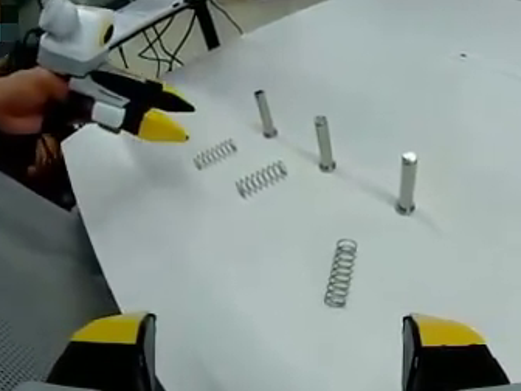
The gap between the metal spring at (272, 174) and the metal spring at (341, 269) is 10 cm.
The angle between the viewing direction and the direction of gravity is 47 degrees.
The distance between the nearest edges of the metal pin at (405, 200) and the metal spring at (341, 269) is 5 cm.
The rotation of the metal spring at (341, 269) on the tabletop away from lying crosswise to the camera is 70 degrees.
